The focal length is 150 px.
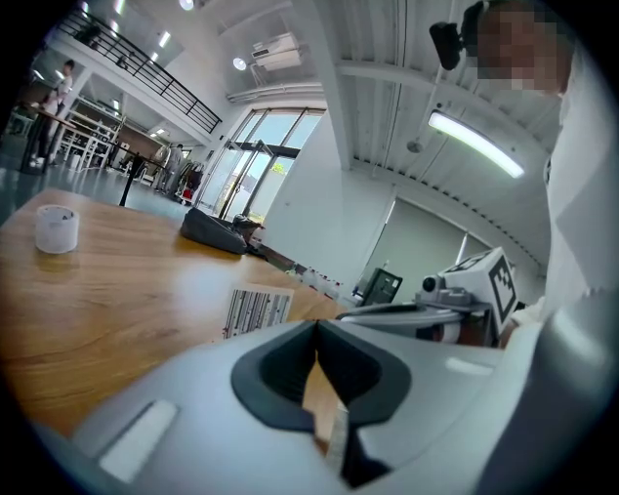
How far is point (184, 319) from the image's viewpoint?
195 millimetres

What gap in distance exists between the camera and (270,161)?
3.60 meters

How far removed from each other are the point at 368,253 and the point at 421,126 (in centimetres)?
213.7

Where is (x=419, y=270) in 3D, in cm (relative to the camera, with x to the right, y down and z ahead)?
(212.2, 45.6, 244.9)

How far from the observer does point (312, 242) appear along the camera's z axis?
2.90 m

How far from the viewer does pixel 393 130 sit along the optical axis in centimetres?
157.0

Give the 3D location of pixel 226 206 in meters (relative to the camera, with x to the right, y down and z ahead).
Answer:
(-1.989, -0.978, 3.184)

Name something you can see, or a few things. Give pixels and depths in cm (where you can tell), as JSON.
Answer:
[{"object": "tape roll", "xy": [55, 228]}, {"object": "card", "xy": [257, 312], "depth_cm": 17.1}]

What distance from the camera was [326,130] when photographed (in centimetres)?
299.8

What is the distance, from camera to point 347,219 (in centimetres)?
276.6

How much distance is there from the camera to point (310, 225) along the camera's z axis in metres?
2.93

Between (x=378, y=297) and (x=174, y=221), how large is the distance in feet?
7.81

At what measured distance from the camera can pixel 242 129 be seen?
426.6 centimetres

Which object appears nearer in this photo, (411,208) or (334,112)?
(334,112)

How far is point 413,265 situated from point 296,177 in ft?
10.01

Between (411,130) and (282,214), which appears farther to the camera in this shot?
(282,214)

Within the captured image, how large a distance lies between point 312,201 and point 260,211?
4.726 feet

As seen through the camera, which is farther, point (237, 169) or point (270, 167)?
point (237, 169)
